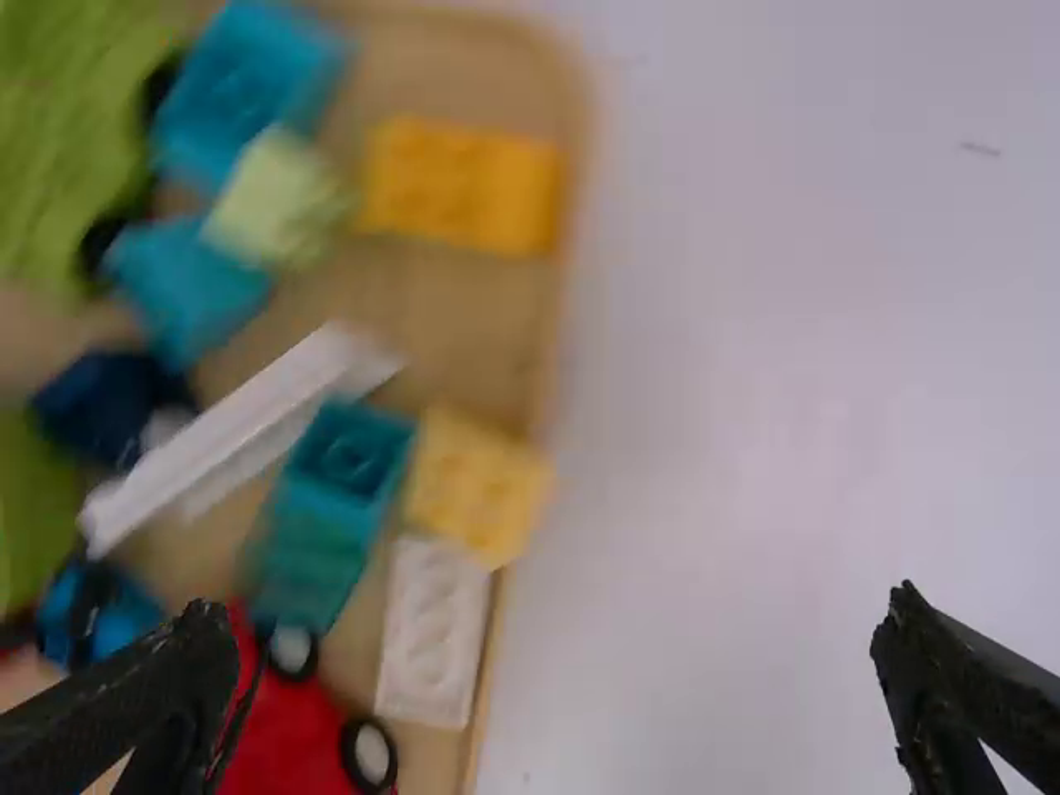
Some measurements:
**Question:** How long is the orange block located at (461, 186) from one end to the other?
[1] 62 millimetres
[2] 35 millimetres
**Answer:** [1]

**Question:** How far does the camera sit from the orange block located at (461, 186)?
[1] 270 millimetres
[2] 386 millimetres
[3] 550 millimetres
[4] 190 millimetres
**Answer:** [4]

**Question:** Estimate the distance from the camera to the teal block located at (351, 449).
[1] 140 millimetres
[2] 204 millimetres
[3] 297 millimetres
**Answer:** [2]

**Question:** Width of the light yellow block located at (477, 484) please.
[1] 44 millimetres
[2] 65 millimetres
**Answer:** [1]

**Question:** How much jaw opening does the orange block located at (461, 186) require?
[1] 24 millimetres
[2] 50 millimetres
[3] 35 millimetres
**Answer:** [3]

